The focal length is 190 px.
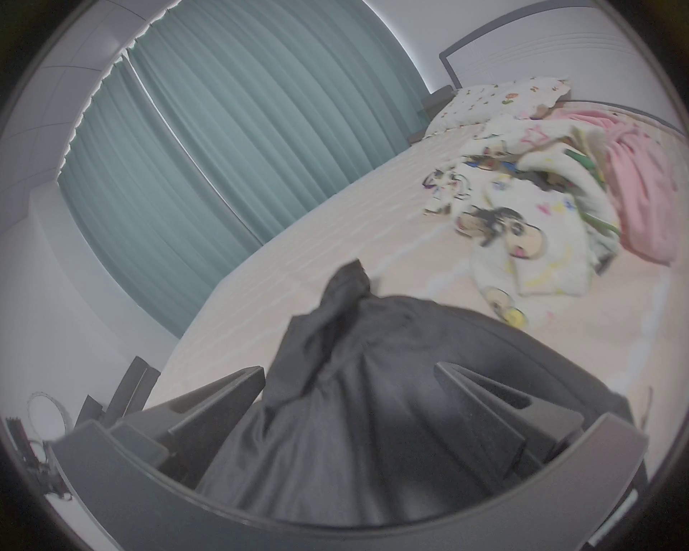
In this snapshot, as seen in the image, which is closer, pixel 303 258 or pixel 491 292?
pixel 491 292

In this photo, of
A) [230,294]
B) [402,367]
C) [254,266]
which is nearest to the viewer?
[402,367]

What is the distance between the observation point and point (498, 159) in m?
0.143

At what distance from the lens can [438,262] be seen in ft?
0.575

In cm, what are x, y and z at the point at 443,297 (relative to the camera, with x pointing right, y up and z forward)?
(8.3, -1.8, 14.3)

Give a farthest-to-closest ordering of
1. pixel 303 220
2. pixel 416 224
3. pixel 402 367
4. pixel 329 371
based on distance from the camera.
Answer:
1. pixel 303 220
2. pixel 416 224
3. pixel 329 371
4. pixel 402 367

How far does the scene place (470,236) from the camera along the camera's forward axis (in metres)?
0.171

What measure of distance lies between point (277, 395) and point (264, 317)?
0.633 feet

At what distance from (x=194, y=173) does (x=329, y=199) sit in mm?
1061

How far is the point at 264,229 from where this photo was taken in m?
1.308

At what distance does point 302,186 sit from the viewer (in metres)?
1.206

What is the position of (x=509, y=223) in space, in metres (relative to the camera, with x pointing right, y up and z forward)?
(0.120, 0.038, 0.104)

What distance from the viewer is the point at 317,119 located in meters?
0.998

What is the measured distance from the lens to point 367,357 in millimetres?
123

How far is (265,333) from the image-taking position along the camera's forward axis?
26.4cm

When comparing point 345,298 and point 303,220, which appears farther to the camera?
point 303,220

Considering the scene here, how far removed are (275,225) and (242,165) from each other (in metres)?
0.494

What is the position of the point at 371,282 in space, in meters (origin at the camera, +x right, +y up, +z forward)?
(0.032, -0.008, 0.214)

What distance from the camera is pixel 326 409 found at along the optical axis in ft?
0.347

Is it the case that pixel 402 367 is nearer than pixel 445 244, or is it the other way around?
pixel 402 367

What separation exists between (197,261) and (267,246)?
96.6cm

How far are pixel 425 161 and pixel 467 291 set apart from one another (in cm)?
52.5

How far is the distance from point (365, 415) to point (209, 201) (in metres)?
1.572
